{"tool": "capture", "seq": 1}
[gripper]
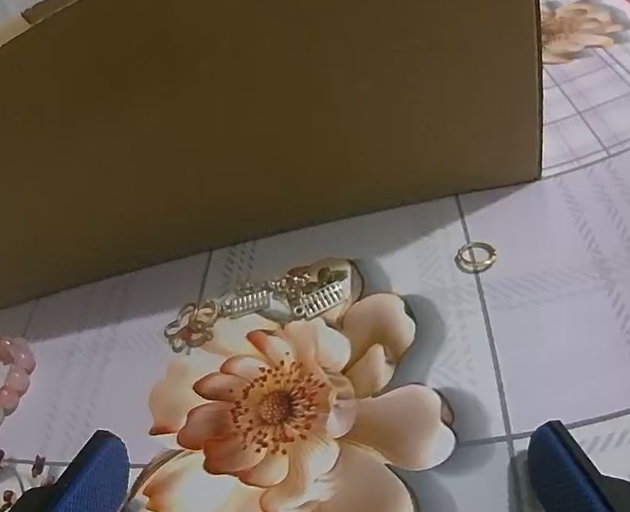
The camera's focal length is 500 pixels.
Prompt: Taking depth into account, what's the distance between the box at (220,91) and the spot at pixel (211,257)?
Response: Approx. 7.2 centimetres

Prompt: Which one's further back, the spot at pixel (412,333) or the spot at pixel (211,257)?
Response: The spot at pixel (211,257)

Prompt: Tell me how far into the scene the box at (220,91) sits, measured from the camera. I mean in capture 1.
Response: Approx. 14.4 centimetres

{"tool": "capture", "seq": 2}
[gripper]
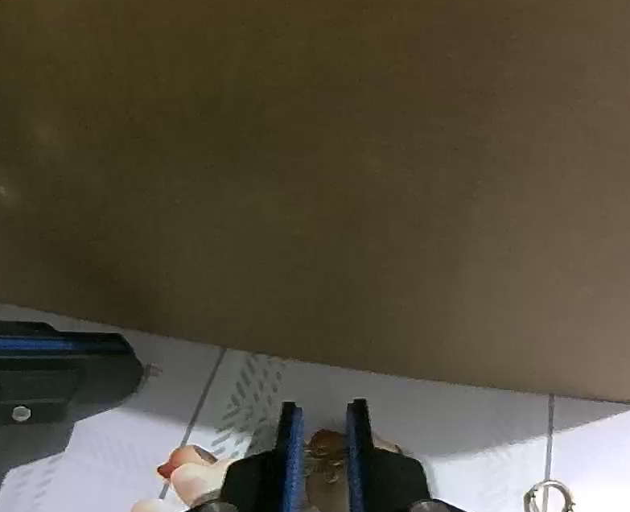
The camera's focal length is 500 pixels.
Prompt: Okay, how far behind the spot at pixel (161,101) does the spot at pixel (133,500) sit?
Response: Approx. 3.7 centimetres

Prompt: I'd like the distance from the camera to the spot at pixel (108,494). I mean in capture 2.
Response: Approx. 11.8 centimetres

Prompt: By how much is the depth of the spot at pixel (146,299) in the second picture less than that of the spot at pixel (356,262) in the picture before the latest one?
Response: 3.4 centimetres

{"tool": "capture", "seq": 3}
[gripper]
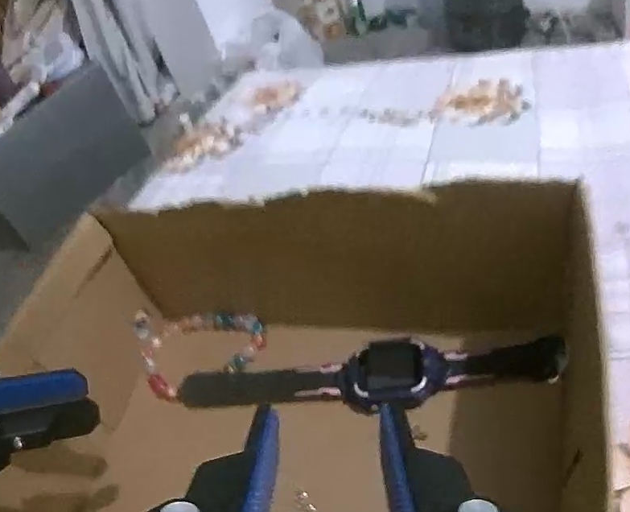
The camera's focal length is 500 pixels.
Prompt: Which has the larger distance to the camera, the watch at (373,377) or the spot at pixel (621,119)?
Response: The spot at pixel (621,119)

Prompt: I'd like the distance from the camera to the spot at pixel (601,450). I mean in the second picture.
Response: Approx. 11.4 centimetres

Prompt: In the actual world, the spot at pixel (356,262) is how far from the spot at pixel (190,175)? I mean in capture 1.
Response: Approx. 6.5 centimetres

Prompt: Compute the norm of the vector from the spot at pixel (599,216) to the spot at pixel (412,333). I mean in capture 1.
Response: Approx. 7.6 centimetres

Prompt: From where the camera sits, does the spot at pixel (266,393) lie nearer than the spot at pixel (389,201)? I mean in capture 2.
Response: No

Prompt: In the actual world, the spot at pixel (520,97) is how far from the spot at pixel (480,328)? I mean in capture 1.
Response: Approx. 7.6 centimetres

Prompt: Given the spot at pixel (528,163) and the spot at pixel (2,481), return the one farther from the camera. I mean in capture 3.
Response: The spot at pixel (528,163)

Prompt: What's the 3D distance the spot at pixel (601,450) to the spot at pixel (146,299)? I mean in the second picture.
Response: Approx. 13.7 centimetres

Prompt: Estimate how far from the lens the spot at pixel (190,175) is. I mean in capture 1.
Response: Approx. 16.7 centimetres

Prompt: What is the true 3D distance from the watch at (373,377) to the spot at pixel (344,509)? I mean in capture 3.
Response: Approx. 7.1 centimetres

